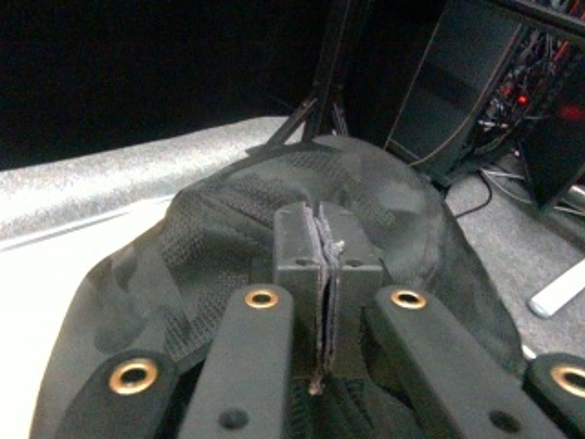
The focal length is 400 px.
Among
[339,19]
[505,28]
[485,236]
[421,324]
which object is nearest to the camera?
[421,324]

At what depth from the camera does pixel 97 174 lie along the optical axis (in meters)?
1.157

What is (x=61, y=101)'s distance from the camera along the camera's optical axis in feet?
3.441

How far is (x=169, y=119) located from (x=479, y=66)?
996 millimetres

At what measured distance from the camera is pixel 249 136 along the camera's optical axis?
1.472 metres

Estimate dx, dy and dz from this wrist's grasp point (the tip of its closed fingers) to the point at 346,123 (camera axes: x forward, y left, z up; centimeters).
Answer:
(140.9, -19.9, 37.1)

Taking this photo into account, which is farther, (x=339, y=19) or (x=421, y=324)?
(x=339, y=19)

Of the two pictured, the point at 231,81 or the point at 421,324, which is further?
the point at 231,81

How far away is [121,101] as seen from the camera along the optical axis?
116.3 cm

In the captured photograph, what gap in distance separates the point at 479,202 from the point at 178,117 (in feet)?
4.184

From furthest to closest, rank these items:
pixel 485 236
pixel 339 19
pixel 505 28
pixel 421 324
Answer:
pixel 485 236
pixel 339 19
pixel 505 28
pixel 421 324

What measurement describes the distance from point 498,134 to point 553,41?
0.394 metres

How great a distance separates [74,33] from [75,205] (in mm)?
441

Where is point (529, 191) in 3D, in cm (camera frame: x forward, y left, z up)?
(167.3, -96.7, 11.6)

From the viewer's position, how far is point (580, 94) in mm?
1523

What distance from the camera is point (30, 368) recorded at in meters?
0.330

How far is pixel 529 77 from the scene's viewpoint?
1702 millimetres

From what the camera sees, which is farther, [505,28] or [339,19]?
[339,19]

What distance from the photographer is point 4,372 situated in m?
0.324

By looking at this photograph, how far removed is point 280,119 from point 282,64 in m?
0.225

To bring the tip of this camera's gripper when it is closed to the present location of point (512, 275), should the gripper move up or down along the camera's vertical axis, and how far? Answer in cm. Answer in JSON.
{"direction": "down", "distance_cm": 19.0}

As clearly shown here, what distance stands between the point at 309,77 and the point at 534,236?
1090 mm

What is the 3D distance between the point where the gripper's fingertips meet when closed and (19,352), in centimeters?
35.1

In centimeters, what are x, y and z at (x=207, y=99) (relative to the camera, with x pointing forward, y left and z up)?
(135.4, 29.4, 41.2)

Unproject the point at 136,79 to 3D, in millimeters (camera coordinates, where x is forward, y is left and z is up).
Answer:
(1148, 463, 414)

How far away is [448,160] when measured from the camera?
1516 mm

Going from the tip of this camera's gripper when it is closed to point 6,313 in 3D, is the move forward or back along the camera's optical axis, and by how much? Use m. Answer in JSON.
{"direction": "forward", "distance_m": 0.248}
